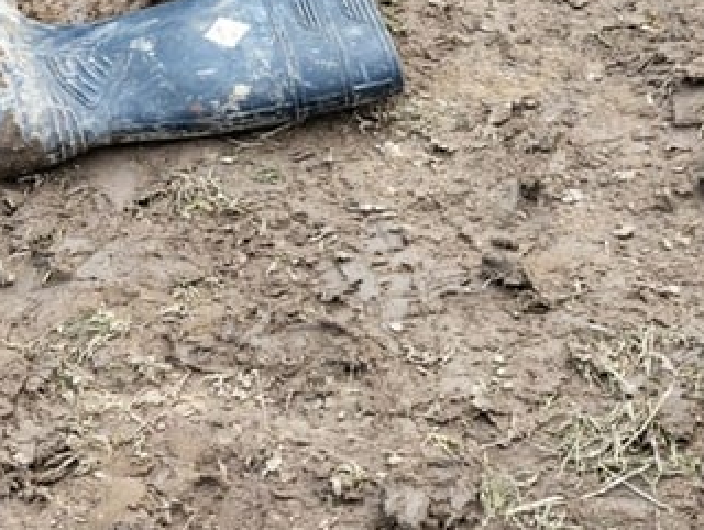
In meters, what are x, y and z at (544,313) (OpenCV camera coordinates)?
(0.28, 0.07, 2.62)

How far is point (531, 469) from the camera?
239 cm

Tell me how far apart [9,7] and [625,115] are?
1.05 m

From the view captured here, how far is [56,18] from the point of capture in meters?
3.24

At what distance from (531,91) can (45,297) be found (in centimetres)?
90

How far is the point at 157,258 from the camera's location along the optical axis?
9.14 ft

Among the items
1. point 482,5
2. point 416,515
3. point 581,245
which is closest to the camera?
point 416,515

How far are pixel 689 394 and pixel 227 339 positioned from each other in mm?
674

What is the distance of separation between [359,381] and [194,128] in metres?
0.64

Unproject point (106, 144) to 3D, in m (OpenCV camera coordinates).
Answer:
(-0.40, -0.20, 2.96)

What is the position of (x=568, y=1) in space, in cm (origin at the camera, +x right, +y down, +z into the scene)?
(39, -48, 322)

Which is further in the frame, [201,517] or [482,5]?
[482,5]

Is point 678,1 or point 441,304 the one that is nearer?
point 441,304

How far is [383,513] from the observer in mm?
2329

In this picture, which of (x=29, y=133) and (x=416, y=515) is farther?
(x=29, y=133)

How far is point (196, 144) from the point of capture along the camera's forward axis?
2.99 metres

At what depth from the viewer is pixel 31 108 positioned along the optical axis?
2.90 m

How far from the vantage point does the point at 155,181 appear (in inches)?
115

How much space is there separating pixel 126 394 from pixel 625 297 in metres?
0.74

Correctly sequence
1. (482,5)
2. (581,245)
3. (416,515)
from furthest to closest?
(482,5) → (581,245) → (416,515)

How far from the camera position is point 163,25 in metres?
3.06

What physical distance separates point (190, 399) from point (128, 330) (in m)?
0.18

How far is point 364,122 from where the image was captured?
119 inches
